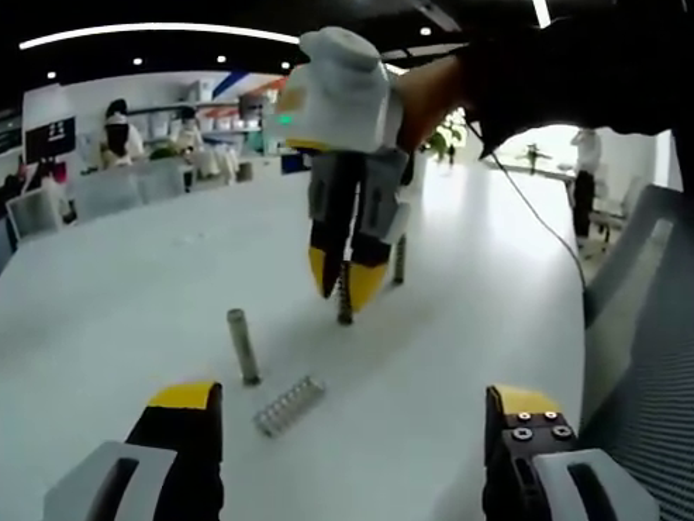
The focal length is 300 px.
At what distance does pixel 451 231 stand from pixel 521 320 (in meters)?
0.292

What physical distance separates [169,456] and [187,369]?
16.9 cm

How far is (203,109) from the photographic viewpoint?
372.1 centimetres

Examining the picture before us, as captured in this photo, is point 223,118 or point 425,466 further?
point 223,118

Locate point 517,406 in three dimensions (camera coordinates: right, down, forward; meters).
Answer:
(0.059, 0.052, 0.083)

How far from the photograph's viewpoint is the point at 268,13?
2802 mm

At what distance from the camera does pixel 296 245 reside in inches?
18.34

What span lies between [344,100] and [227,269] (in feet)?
0.978

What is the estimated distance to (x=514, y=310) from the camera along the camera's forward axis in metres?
0.276

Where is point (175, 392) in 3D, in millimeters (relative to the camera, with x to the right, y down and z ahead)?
(-64, 49, 89)

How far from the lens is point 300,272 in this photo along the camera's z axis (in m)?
0.372

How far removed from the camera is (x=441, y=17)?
288.6cm

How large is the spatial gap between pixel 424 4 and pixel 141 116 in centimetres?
417.3

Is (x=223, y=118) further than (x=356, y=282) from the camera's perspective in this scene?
Yes

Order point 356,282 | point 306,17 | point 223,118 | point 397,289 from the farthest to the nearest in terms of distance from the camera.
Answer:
point 223,118 > point 306,17 > point 397,289 > point 356,282

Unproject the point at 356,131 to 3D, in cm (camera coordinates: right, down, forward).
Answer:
(0.5, -7.3, 15.9)

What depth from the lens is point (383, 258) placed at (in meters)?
0.221

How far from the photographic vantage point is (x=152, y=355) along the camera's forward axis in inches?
8.30

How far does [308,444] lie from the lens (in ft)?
0.494

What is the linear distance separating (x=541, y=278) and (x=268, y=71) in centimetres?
514.2

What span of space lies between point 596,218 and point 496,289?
11.970ft

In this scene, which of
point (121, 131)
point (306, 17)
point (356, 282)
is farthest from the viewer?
point (306, 17)

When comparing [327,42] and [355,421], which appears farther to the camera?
[355,421]
